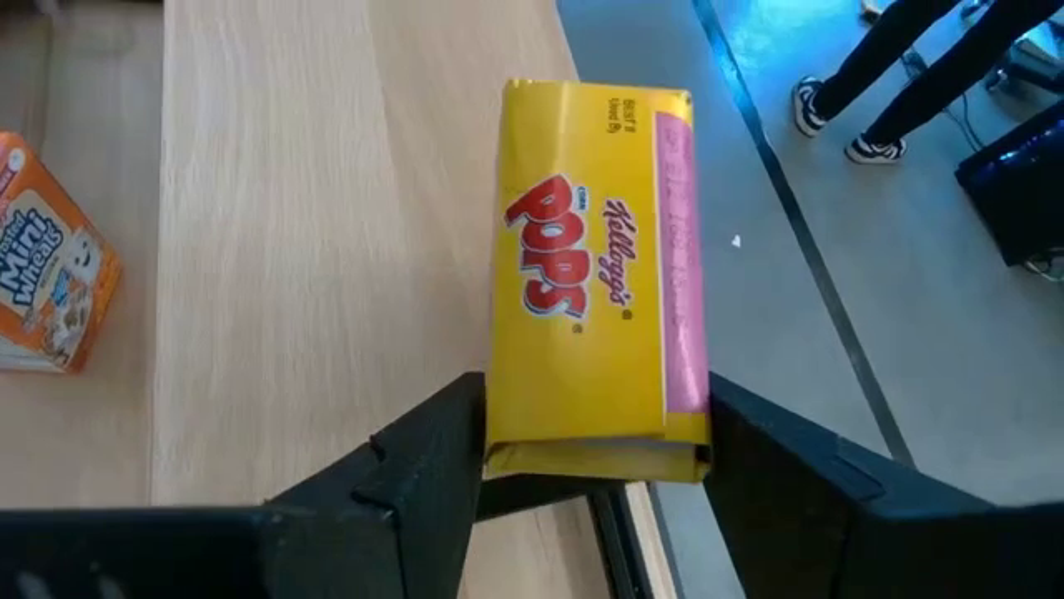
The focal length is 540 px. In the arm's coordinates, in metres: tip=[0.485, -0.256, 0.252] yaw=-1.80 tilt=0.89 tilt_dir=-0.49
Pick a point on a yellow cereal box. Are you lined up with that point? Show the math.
Yellow cereal box: at (600, 368)
Spot straight below the gripper: (596, 393)
Offset right in the image: about -0.008 m
Offset up in the image: about -0.003 m
Image right, in the arm's axes = (cos(yaw), sin(yaw)) = (cos(-1.80), sin(-1.80)) = (-0.227, -0.974)
Image up, in the arm's axes = (-sin(yaw), cos(yaw)) = (0.974, -0.227)
Move = offset right * image right + offset up * image up = -0.008 * (-0.227, -0.974) + (-0.003) * (0.974, -0.227) = (-0.001, 0.008) m
Goal = tip + move = (0.485, -0.256) + (-0.001, 0.008) = (0.484, -0.248) m
Distance to move = sqrt((-0.001)^2 + 0.008^2) = 0.008 m
Lined up (within 0.02 m)? 0.008 < 0.02, so yes
